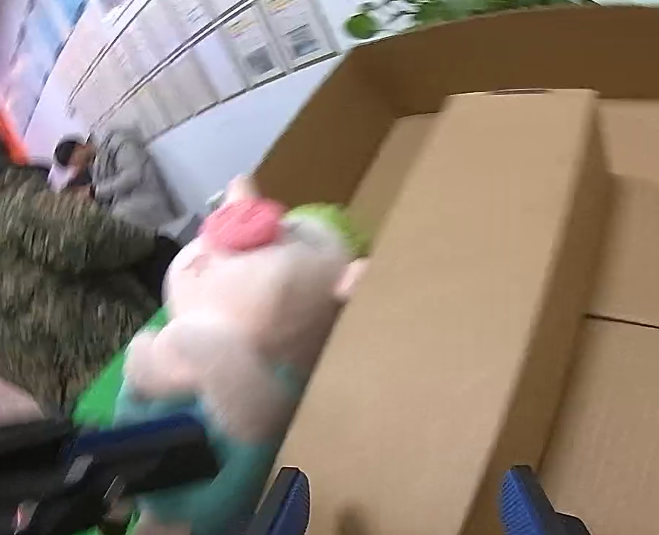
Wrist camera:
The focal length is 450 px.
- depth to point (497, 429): 11 centimetres.
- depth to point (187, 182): 230 centimetres.
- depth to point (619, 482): 11 centimetres.
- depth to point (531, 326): 12 centimetres.
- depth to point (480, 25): 23 centimetres.
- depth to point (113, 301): 134 centimetres.
